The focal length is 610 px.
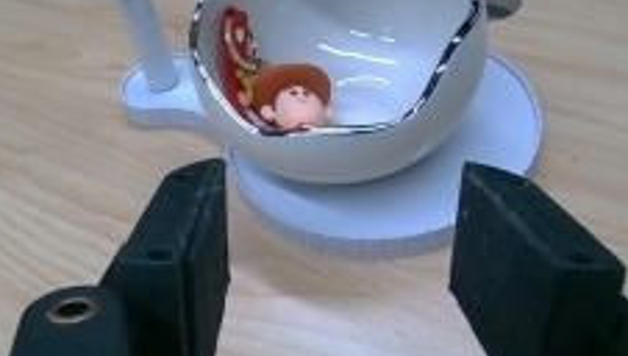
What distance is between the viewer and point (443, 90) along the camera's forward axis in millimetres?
245

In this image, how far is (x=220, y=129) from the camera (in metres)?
0.274

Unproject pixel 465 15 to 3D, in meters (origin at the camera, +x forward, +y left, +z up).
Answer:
(0.272, -0.067, 0.072)

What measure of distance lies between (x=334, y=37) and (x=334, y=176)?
10.7cm

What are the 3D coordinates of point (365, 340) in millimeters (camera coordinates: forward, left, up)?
(256, -22, -69)

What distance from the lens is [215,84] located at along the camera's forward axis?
284 mm

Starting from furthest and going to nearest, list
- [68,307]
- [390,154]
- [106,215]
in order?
[106,215] → [390,154] → [68,307]

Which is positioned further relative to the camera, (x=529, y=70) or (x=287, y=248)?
(x=529, y=70)

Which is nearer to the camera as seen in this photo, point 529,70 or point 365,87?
point 365,87

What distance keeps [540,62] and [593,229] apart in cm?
12.7

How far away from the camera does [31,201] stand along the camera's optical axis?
34.5 cm

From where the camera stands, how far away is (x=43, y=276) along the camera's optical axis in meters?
0.305

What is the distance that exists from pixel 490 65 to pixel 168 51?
0.191m

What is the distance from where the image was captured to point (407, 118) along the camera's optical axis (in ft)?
0.796

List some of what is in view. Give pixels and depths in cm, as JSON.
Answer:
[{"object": "brown hat", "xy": [287, 76], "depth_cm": 30.2}, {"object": "eggshell-shaped white bowl", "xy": [359, 23], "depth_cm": 33.1}]

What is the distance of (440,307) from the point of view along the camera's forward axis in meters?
0.262

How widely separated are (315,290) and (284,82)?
0.104 m

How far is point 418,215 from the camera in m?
0.281
